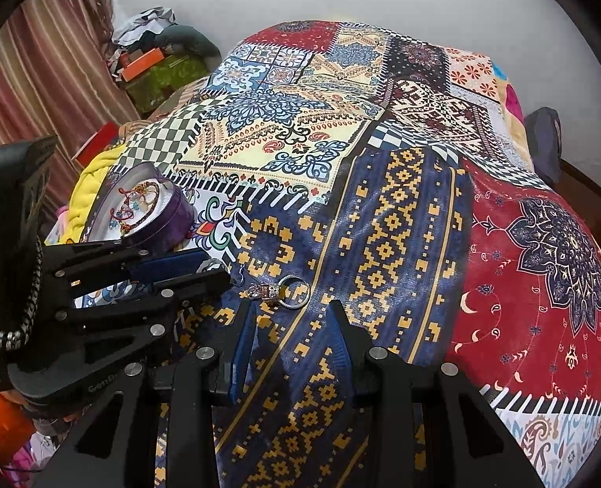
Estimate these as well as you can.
(1) From this vantage point, how far off is the surface at x=351, y=161 in centimeters? Number only.
Solution: 15.3
(2) Is the surface at x=289, y=177 or is the surface at x=442, y=307 the farther one from the camera?
Solution: surface at x=289, y=177
(3) What is the distance between the surface at x=351, y=161 and the surface at x=442, y=307, measured point to point in centimeters? Number only.
Solution: 10.7
(4) What's the distance to the surface at x=367, y=431 from the camera position in centimeters? Number only.
Solution: 8.2
(5) Tell me how far into the scene the surface at x=255, y=255 sits, measured from the camera. Give it in centimeters. Number only.
Solution: 16.4
(6) How far does the surface at x=329, y=361 lie from the point of view of this shot in centimeters? Number only.
Solution: 12.2
(7) How far back from the lens is the surface at x=230, y=333 in centimeters? Number only.
Solution: 8.7
